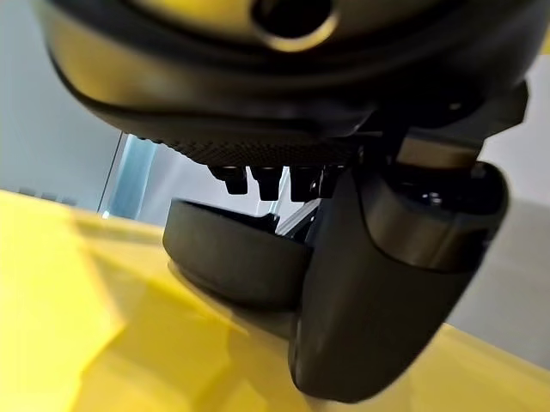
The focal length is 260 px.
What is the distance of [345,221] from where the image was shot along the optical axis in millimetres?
60

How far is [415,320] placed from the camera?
0.057 metres

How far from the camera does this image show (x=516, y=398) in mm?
143

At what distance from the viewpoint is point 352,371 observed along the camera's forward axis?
68 millimetres

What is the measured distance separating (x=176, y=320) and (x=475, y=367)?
182mm

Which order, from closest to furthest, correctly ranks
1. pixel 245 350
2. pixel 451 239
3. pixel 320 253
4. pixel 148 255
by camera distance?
1. pixel 451 239
2. pixel 320 253
3. pixel 245 350
4. pixel 148 255

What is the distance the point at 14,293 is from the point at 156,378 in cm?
4.1

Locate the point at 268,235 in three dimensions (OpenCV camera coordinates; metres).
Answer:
(-0.008, 0.008, 0.112)

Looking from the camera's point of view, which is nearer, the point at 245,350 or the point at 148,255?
the point at 245,350

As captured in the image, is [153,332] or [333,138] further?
[153,332]

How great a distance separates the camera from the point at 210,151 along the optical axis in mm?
76

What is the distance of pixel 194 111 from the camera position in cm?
5.2

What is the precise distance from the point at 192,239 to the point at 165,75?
0.094 meters

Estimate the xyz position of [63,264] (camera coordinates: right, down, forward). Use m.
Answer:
(-0.068, 0.015, 0.079)

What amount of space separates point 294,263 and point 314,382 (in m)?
0.045

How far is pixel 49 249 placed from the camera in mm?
82

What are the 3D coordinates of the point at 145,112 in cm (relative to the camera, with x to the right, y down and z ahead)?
(-2.9, -2.2, 5.4)

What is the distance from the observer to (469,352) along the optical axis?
0.628ft

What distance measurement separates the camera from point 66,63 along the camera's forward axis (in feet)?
0.159

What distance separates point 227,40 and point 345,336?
0.215 ft

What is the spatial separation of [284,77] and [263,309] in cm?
10.4

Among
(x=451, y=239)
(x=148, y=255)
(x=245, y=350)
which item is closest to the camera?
(x=451, y=239)

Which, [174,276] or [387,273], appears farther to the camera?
[174,276]
